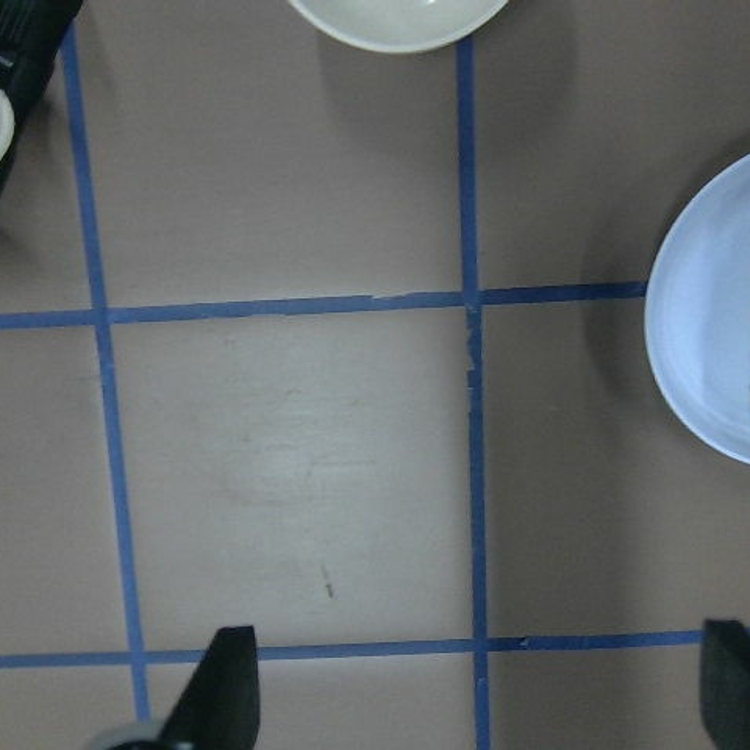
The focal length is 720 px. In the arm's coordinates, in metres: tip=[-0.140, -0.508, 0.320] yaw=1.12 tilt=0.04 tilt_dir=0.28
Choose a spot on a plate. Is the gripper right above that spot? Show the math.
Plate: at (703, 297)
Spot straight below the gripper: (424, 399)
Error right in the picture ≈ 0.185 m
Error up in the picture ≈ 0.065 m
Picture right, in the arm's axes = (cos(yaw), sin(yaw)) = (cos(1.12), sin(1.12)) = (0.436, 0.900)
Picture up, in the arm's axes = (-sin(yaw), cos(yaw)) = (-0.900, 0.436)
Move = error right × picture right + error up × picture up = 0.185 × (0.436, 0.900) + 0.065 × (-0.900, 0.436) = (0.022, 0.195) m
Goal = tip + move = (-0.140, -0.508) + (0.022, 0.195) = (-0.118, -0.313) m
Length of the move = √(0.022² + 0.195²) = 0.196 m
Lined up (within 0.02 m)? 0.196 ≥ 0.02, so no
